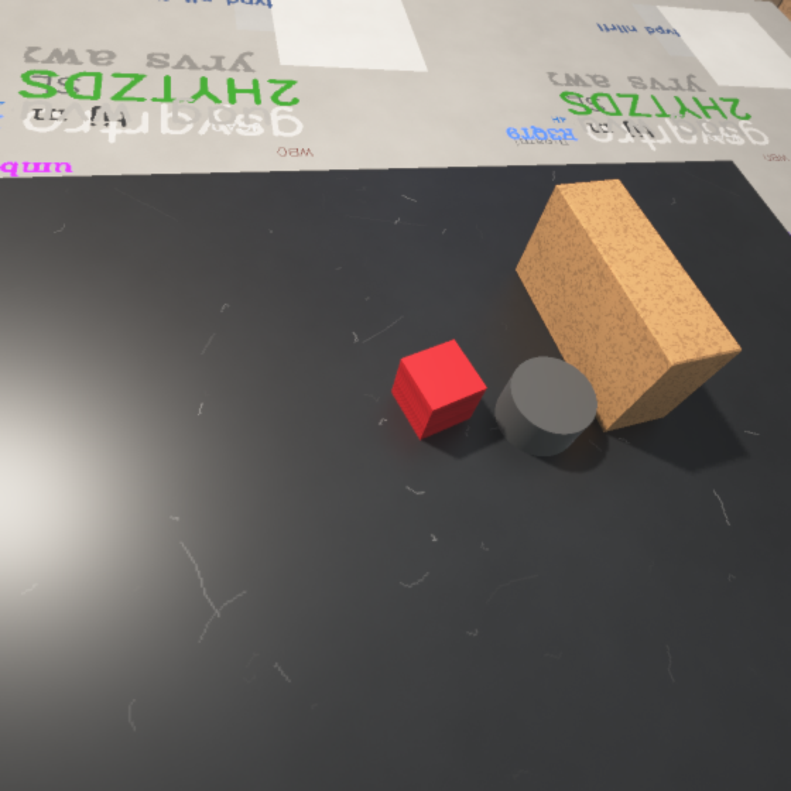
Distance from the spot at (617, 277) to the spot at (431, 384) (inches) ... 4
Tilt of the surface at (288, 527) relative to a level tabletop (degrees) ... 0
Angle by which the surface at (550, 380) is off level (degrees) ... 0
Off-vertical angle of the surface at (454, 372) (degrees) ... 90
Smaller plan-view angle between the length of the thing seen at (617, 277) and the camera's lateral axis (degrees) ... 72
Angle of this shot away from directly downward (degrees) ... 32
